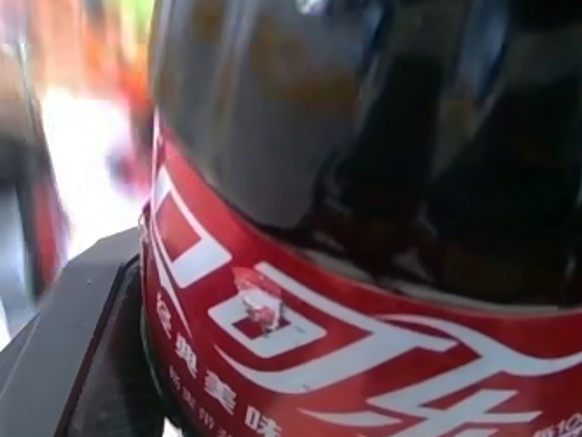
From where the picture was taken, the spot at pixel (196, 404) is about 6.6 cm away.
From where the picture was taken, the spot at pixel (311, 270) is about 5.4 cm away.
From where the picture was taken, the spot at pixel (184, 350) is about 6.5 cm away.
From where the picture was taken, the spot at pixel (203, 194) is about 5.7 cm away.
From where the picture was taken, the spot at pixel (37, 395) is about 6.2 cm away.
